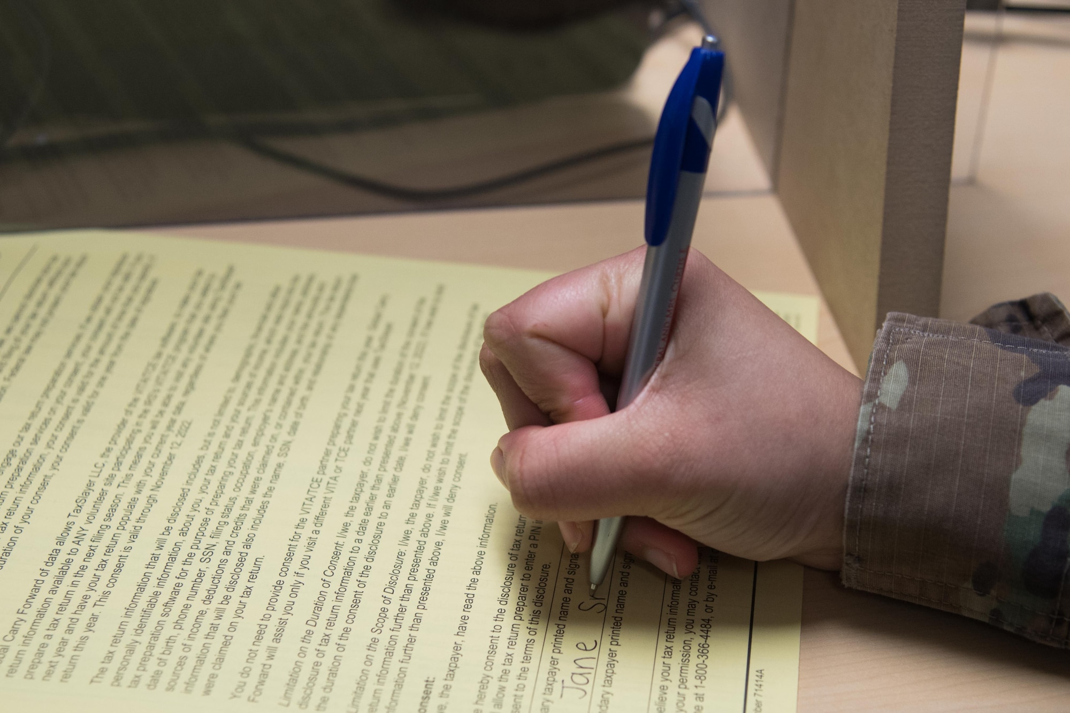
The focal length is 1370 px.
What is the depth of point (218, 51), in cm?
48.3
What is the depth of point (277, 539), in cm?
38.0
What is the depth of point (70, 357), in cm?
44.7
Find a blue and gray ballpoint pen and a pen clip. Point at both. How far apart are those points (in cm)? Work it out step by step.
Blue and gray ballpoint pen: at (667, 240), depth ~ 32.8 cm
Pen clip: at (681, 135), depth ~ 30.9 cm
Gap in the image plane ~ 2.2 cm
Depth gap = 32.8 - 30.9 = 1.9 cm
Distance = sqrt(gap in the image plane**2 + depth gap**2) = sqrt(2.2**2 + 1.9**2) = 2.9 cm
